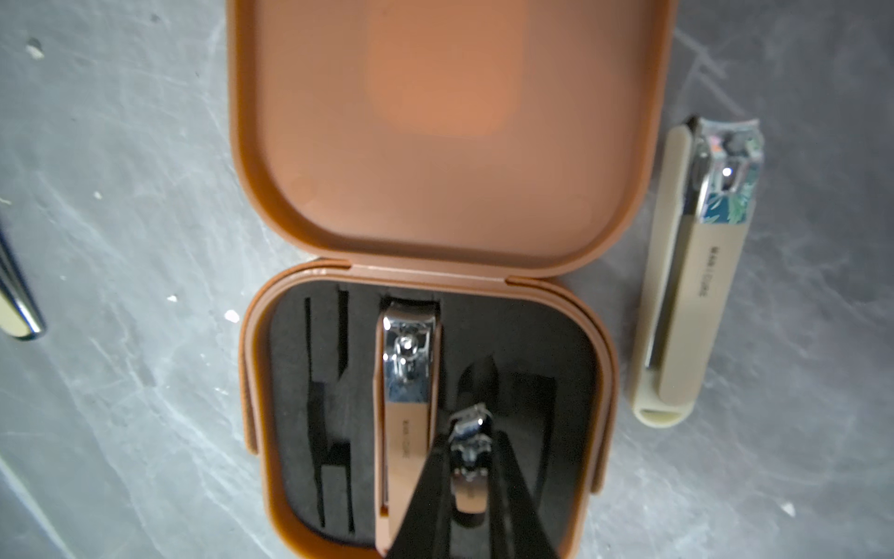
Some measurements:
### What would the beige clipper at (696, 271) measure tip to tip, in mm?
87 mm

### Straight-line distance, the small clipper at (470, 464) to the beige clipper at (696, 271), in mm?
80 mm

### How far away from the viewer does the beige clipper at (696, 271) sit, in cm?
8.6 cm

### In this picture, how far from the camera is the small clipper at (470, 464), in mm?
88 mm

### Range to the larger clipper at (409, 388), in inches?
3.6 in

